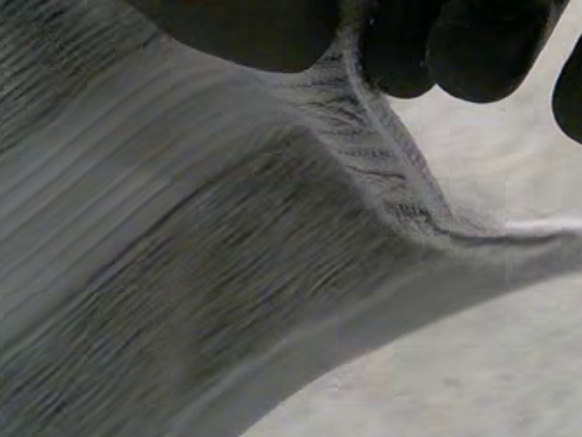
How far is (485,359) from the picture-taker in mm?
484

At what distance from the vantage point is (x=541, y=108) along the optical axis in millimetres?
474

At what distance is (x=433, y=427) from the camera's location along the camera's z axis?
491 millimetres

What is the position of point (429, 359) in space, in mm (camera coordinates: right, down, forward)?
(99, 100, 490)

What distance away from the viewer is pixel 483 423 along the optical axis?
48.6 cm

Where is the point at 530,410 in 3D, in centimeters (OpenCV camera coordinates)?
(16.9, 13.6, 48.1)

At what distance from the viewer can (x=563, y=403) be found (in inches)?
18.78

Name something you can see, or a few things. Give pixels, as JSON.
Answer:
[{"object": "towel", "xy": [47, 260]}]

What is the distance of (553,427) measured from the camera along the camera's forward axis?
1.570ft

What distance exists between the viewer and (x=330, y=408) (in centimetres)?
50.1

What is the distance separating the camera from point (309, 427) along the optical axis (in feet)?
1.651
